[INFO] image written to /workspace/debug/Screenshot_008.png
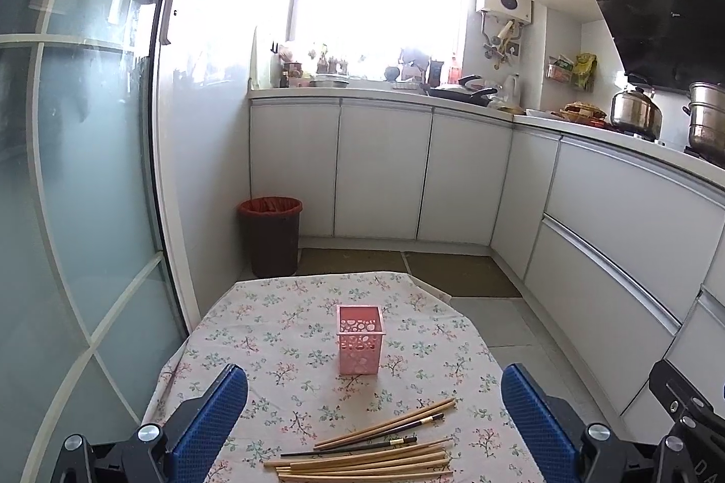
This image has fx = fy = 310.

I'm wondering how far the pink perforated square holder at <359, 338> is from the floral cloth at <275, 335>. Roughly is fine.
Between the floral cloth at <275, 335> and the pink perforated square holder at <359, 338>, the distance is 8in.
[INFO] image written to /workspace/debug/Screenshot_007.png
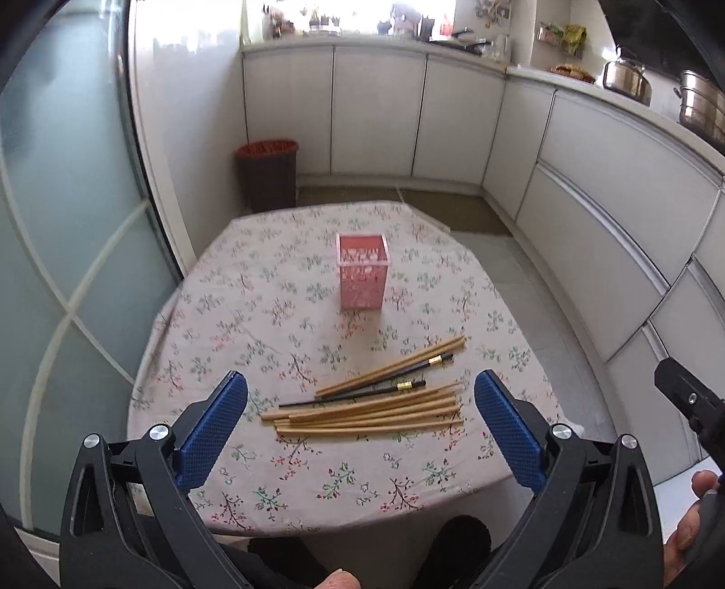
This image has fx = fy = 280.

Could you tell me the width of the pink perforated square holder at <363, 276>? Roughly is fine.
Edge to edge, the pink perforated square holder at <363, 276> spans 3in.
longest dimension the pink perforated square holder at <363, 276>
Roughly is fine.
The overall length of the pink perforated square holder at <363, 276> works out to 5in.
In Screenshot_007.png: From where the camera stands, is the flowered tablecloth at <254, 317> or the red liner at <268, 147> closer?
Out of the flowered tablecloth at <254, 317> and the red liner at <268, 147>, closest to the camera is the flowered tablecloth.
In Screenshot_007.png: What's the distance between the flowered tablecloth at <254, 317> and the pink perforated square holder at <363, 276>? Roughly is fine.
The Euclidean distance from the flowered tablecloth at <254, 317> to the pink perforated square holder at <363, 276> measures 8in.
